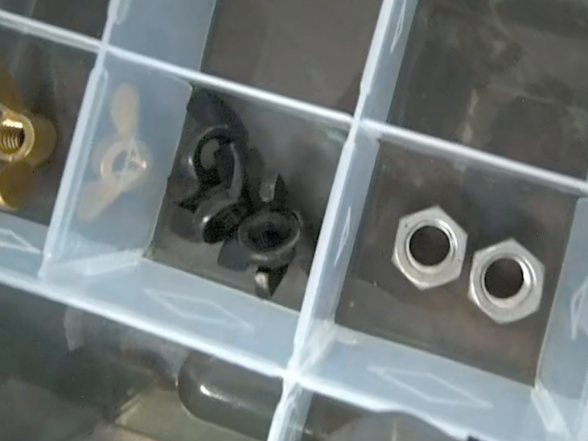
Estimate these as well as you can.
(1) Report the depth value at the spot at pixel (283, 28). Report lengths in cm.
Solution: about 19.9cm
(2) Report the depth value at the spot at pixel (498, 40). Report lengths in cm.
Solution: about 17.9cm
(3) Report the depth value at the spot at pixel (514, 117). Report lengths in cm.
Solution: about 17.9cm
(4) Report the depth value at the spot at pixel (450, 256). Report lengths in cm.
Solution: about 18.0cm
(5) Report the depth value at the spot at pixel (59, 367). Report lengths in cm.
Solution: about 23.0cm
